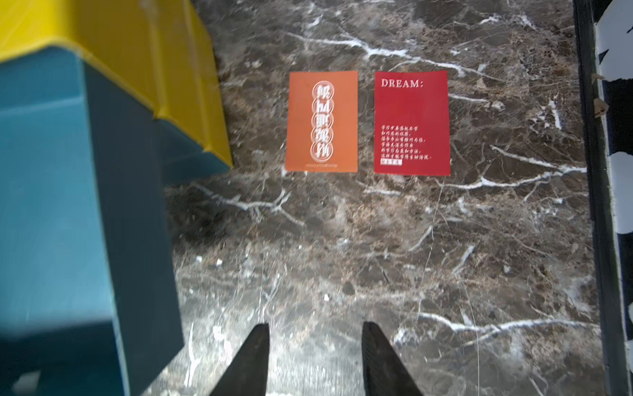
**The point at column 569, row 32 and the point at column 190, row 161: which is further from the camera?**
The point at column 569, row 32

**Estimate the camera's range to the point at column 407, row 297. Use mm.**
~300 millimeters

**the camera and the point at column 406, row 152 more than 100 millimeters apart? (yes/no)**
Yes

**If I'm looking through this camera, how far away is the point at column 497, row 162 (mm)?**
~322 millimeters

